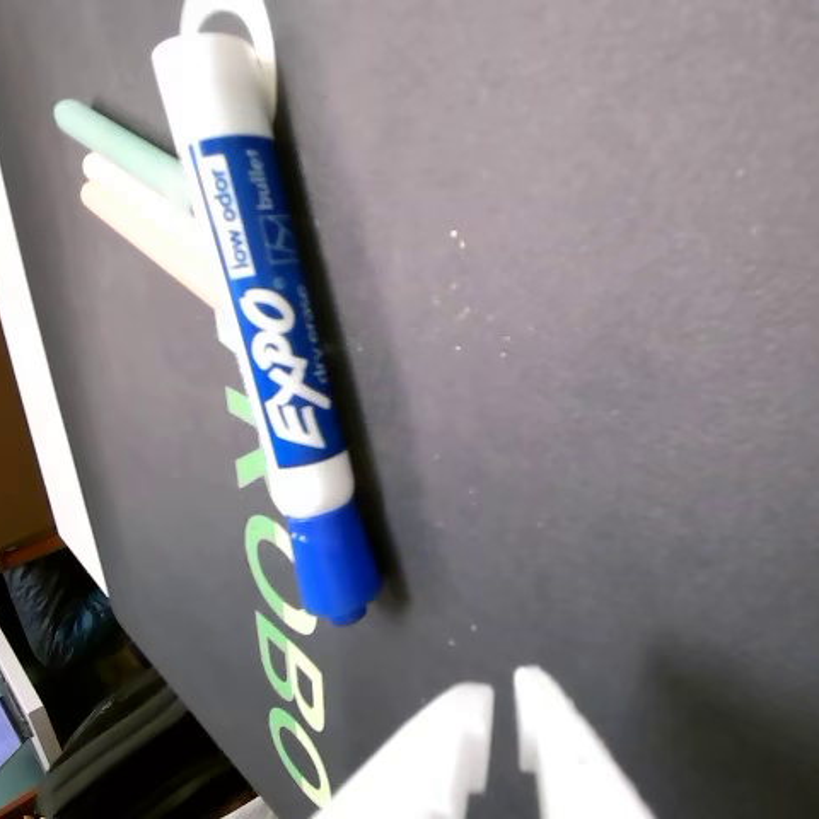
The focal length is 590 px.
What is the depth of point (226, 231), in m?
0.110
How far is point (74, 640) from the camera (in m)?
1.240
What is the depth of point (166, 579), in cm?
25.6
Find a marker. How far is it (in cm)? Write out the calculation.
Pixel: (212, 75)
Edge pixels: (198, 33), (357, 618)
Span in the image = √((357 − 198)² + (618 − 33)²) = 606 px
True span ≈ 11.7 cm
Distance = focal length × true span / span in the image = 590 × 11.7 / 606 = 11.4 cm
